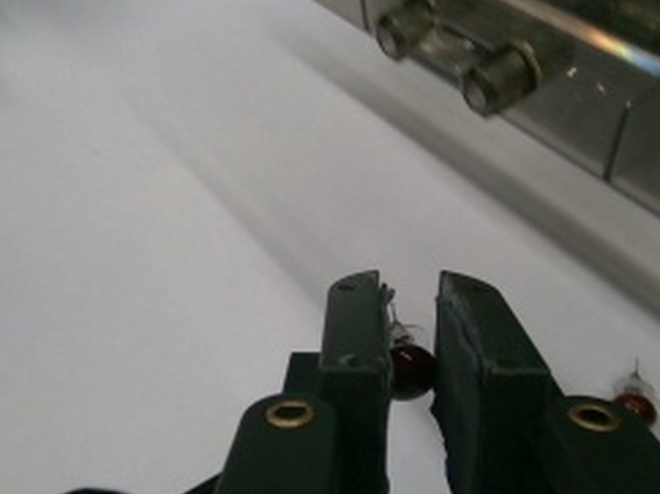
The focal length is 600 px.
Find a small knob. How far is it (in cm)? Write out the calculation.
Position in the image: (500, 77)
Edges: (468, 100), (530, 61)
Size in the image = √((530 − 468)² + (100 − 61)²) = 73 px
Physical size ≈ 1.3 cm
Distance from the camera = focal length × physical size ÷ size in the image = 600 × 1.3 ÷ 73 = 10.7 cm
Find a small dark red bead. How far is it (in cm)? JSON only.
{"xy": [415, 364], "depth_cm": 9.3}
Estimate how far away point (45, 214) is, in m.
0.228
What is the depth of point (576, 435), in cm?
6.5
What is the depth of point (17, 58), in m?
0.292
